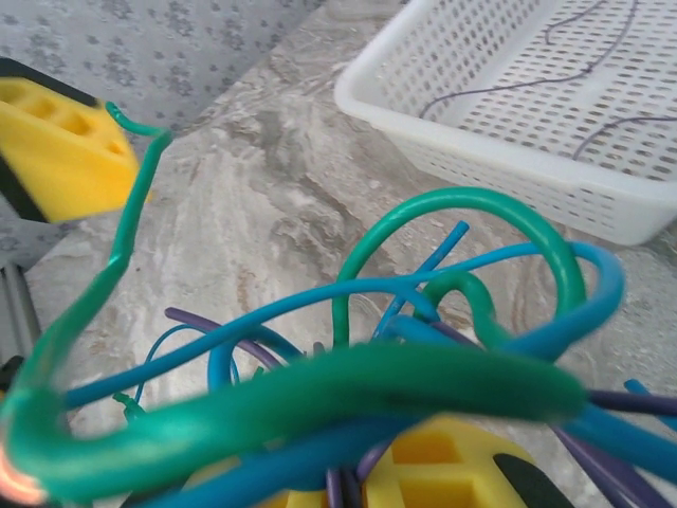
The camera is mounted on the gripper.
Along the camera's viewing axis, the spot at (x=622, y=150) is 30.7 cm out.
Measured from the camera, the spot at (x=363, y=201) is 39.2 cm away.
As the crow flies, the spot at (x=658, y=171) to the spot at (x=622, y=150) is 3.0 cm.
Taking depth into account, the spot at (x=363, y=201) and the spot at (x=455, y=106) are 12.6 cm apart.
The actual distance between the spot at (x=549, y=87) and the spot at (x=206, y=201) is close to 37.8 cm.
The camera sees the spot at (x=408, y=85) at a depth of 35.7 cm.
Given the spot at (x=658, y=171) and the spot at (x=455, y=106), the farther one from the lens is the spot at (x=455, y=106).
